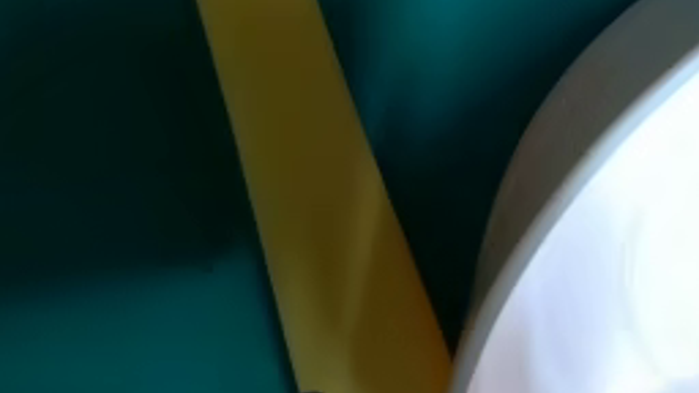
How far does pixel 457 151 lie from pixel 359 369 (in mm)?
31

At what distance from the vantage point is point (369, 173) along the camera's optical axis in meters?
0.11

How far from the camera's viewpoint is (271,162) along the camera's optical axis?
0.11 m

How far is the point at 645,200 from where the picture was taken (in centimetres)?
10.8

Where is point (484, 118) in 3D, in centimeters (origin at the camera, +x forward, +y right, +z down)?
(11.8, 1.8, -1.0)

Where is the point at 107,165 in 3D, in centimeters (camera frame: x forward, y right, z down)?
(11.4, -2.9, -0.4)

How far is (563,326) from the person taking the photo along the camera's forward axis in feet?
0.36

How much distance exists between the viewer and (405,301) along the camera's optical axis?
0.387ft

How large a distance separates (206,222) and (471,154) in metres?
0.04

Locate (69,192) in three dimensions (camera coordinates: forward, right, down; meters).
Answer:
(0.114, -0.033, -0.001)

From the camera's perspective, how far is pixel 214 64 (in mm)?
111

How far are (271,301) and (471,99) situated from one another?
38 mm

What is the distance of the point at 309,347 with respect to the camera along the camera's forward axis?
11.8 centimetres

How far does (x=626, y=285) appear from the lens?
0.11m

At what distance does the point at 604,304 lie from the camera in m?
0.11

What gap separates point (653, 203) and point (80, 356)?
0.08m
